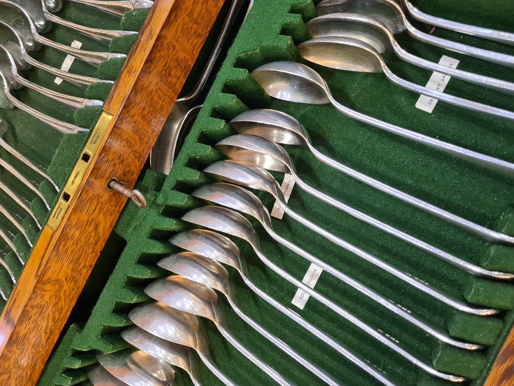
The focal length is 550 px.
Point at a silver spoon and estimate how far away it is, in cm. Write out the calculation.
Position in the image: (261, 214)
Edge pixels: (206, 185), (479, 346)
Span in pixels = √((479 - 206)² + (346 - 185)²) = 317 px
True span ≈ 17.1 cm
Distance = focal length × true span / span in pixels = 550 × 17.1 / 317 = 29.7 cm
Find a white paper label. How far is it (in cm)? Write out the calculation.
Position in the image: (436, 85)
Edge pixels: (422, 109), (451, 57)
Span in pixels = √((451 - 422)² + (109 - 57)²) = 60 px
True span ≈ 3.2 cm
Distance = focal length × true span / span in pixels = 550 × 3.2 / 60 = 29.3 cm
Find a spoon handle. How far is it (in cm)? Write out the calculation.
Position in the image: (79, 52)
Edge pixels: (35, 39), (126, 56)
Span in pixels = √((126 - 35)² + (56 - 39)²) = 93 px
True span ≈ 6.6 cm
Distance = focal length × true span / span in pixels = 550 × 6.6 / 93 = 39.0 cm
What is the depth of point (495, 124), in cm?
28.4
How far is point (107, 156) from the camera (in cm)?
32.1
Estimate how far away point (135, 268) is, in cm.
32.1
